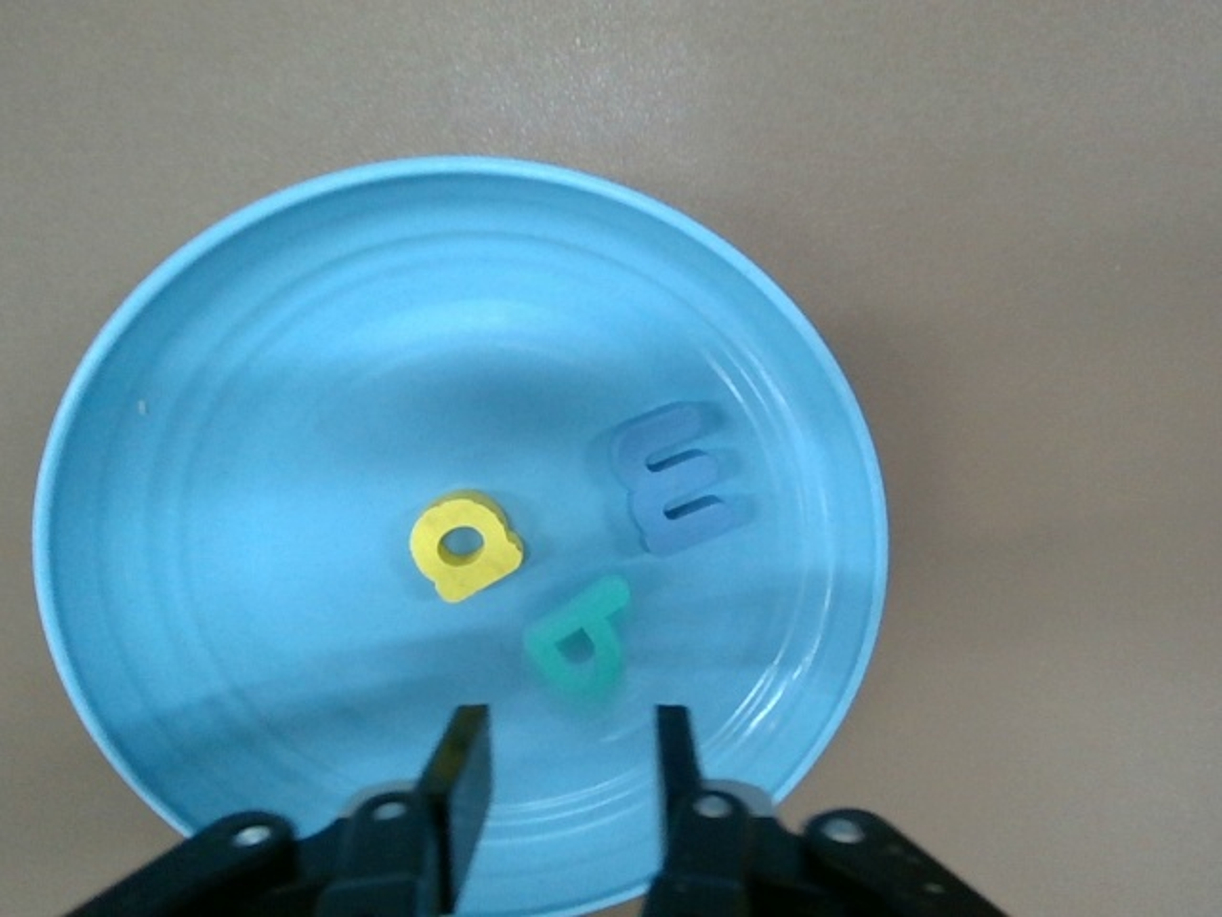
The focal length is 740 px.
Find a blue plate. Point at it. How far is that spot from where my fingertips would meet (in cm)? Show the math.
Where the fingertips would meet: pixel (570, 746), depth ≈ 16.4 cm
Blue plate: pixel (172, 384), depth ≈ 16.3 cm
Forward = object depth − fingertip depth = 16.3 − 16.4 = -0.1 cm
Right of the fingertips ≈ -8.8 cm
Down from the fingertips ≈ -8.0 cm
Distance = √(forward² + right² + down²) = √((-0.1)² + (-8.8)² + (-8.0)²) = 11.9 cm
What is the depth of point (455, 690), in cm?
19.8
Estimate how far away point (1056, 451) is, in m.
0.211
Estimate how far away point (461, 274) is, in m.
0.170
